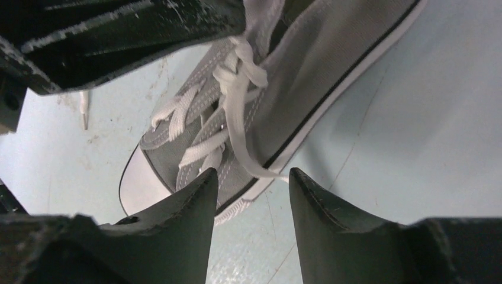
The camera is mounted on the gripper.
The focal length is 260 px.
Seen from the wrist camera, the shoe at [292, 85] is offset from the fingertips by 2.2 centimetres right.
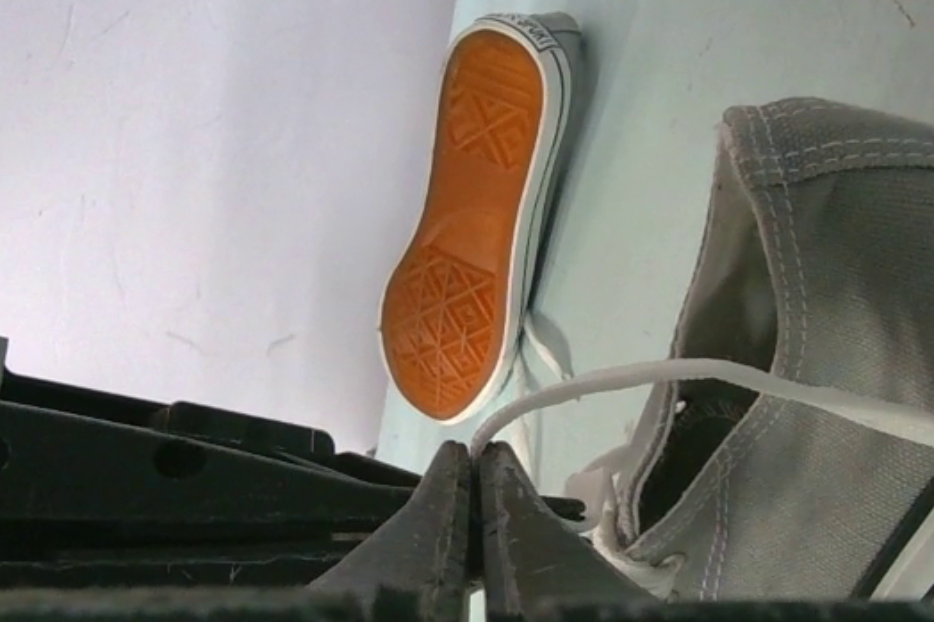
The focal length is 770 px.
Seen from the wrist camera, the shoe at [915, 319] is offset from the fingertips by 7.9 centimetres right.
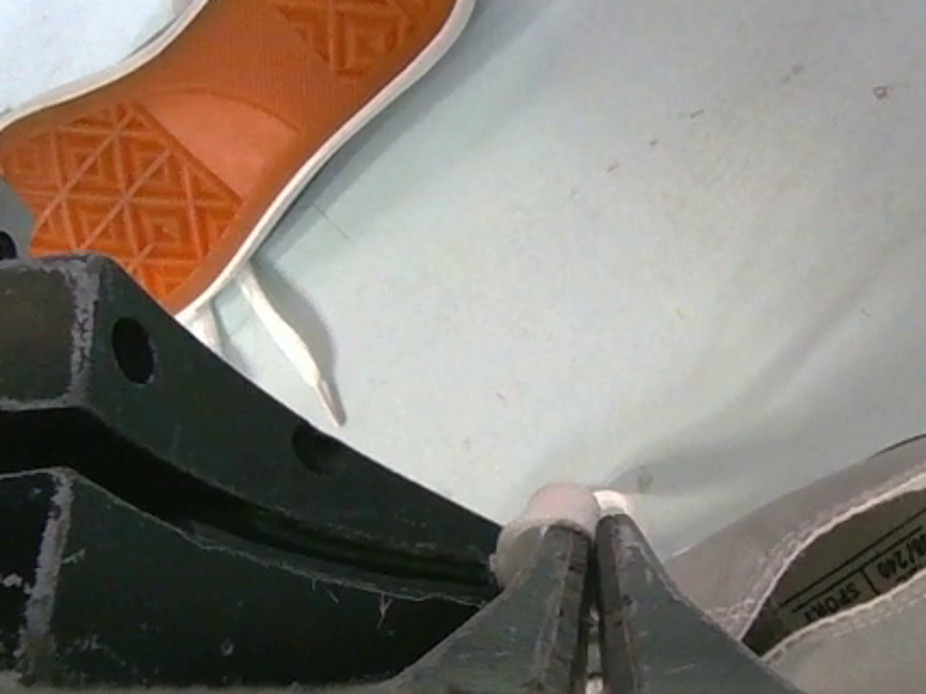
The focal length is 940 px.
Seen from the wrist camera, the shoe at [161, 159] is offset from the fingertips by 14.9 centimetres left.
